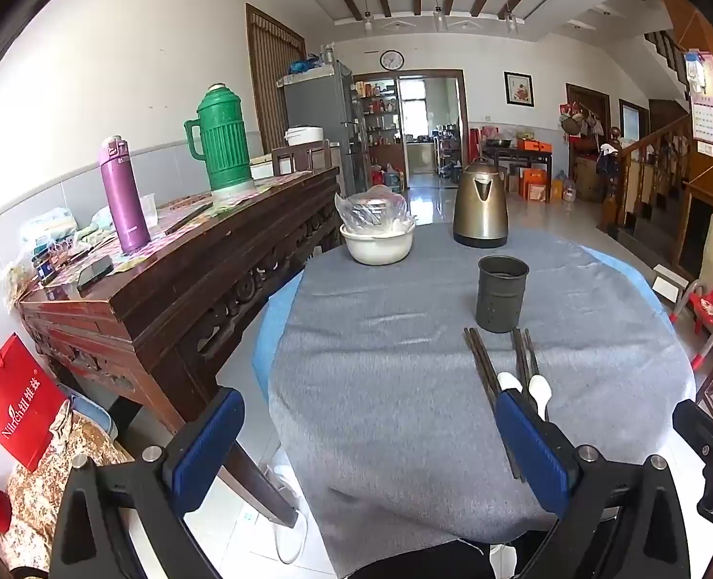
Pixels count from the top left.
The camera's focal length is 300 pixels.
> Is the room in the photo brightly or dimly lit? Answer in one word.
Brightly
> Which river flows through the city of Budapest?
The Danube
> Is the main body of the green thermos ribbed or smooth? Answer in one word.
Ribbed
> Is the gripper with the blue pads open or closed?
It is open
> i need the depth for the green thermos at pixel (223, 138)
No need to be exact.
65 centimeters
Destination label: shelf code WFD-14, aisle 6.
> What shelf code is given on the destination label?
The shelf code is WFD-14.
